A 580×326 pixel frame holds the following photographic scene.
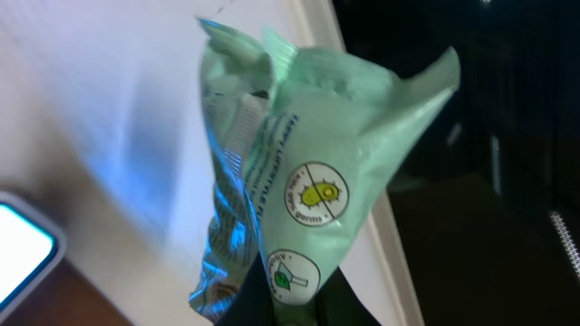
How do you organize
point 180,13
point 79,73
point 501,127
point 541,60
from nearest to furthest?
point 180,13
point 79,73
point 541,60
point 501,127

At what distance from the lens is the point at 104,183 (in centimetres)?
27.7

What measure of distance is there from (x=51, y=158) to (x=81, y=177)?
30 mm

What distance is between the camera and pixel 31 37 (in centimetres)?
21.3

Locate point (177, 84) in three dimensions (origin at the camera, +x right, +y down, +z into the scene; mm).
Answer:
(-82, -58, 219)

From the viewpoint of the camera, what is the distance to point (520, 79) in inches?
80.52

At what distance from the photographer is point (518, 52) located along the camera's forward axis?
1958 millimetres

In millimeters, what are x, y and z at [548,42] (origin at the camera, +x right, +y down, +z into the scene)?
(1716, -786, 1914)

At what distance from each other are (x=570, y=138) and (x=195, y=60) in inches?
117.20

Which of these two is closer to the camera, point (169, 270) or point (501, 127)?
point (169, 270)

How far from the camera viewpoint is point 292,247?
6.6 cm

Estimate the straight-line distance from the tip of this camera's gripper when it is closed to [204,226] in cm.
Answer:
21.6

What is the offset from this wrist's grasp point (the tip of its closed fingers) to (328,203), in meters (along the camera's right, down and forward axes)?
(0.009, -0.026, -0.029)

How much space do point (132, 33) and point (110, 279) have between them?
30.0 centimetres

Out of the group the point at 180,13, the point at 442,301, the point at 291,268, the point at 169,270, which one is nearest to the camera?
the point at 291,268

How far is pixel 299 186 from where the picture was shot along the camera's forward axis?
66mm

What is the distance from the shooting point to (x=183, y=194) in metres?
0.274

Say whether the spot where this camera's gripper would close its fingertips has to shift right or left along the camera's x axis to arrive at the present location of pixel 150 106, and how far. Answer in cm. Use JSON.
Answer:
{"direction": "left", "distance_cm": 10.7}

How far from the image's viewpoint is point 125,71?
0.716ft

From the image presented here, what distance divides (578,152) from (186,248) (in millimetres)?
3037

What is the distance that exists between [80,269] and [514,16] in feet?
8.151

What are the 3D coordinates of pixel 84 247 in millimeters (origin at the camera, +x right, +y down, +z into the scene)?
(-230, 98, 331)

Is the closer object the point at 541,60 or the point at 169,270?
the point at 169,270

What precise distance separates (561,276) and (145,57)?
119.4cm

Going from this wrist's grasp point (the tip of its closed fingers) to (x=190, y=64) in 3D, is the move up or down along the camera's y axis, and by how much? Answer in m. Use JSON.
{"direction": "up", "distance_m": 0.104}

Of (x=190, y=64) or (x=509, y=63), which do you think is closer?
(x=190, y=64)

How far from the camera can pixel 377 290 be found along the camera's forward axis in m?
0.315
